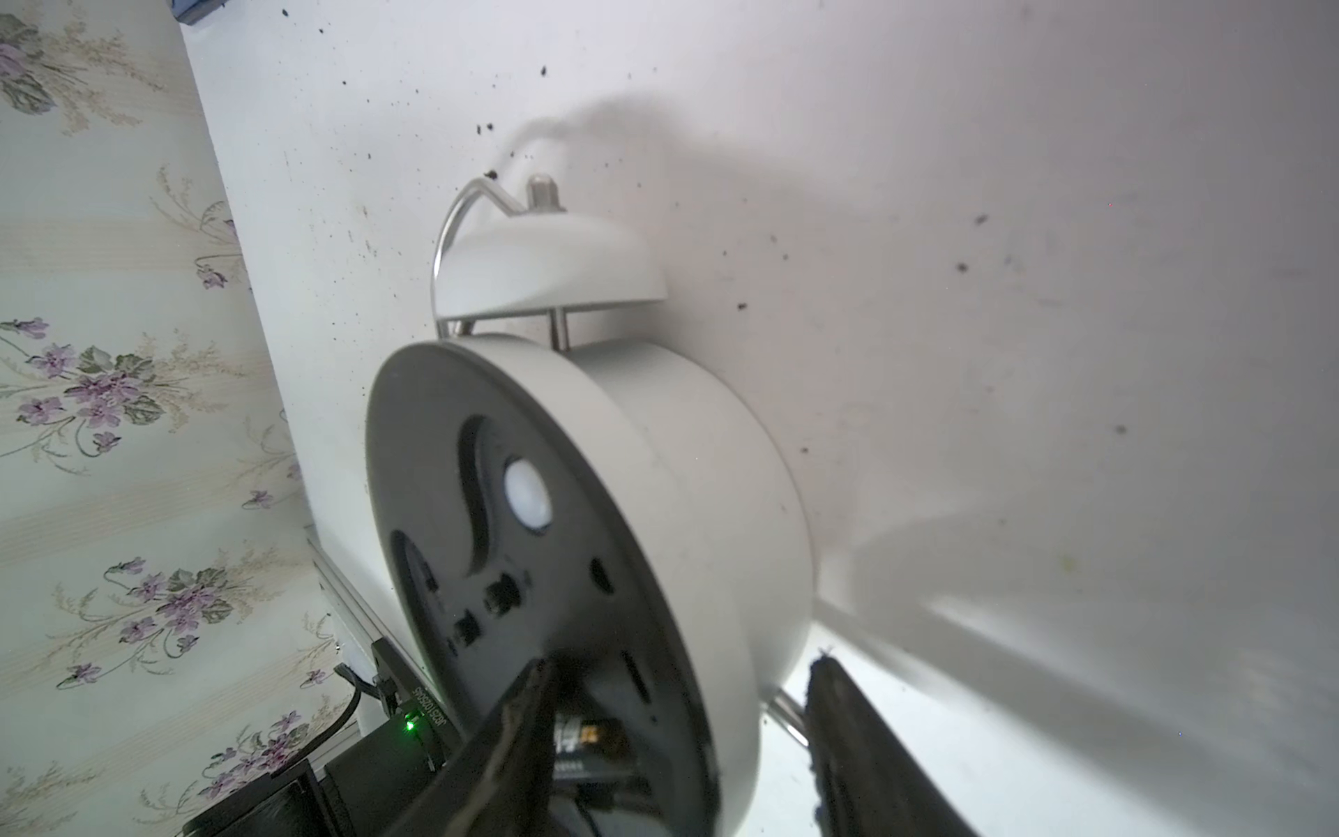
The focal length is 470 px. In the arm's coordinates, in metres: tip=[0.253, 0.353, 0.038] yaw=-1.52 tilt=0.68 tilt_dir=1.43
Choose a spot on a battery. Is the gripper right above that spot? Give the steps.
Battery: pixel (587, 735)
Where the gripper would land: (675, 682)
Error right in the image ≈ -0.006 m
Error up in the image ≈ 0.000 m
Image right, in the arm's axes = (cos(yaw), sin(yaw)) = (cos(-1.52), sin(-1.52)) = (0.051, -0.999)
Image up, in the arm's axes = (-sin(yaw), cos(yaw)) = (0.999, 0.051)
Move = error right × image right + error up × image up = -0.006 × (0.051, -0.999) + 0.000 × (0.999, 0.051) = (0.000, 0.006) m
Target = tip + move = (0.253, 0.353) + (0.000, 0.006) = (0.253, 0.359) m
Distance to move = √(0.000² + 0.006²) = 0.006 m
Lined up (within 0.02 m)? 0.006 < 0.02, so yes
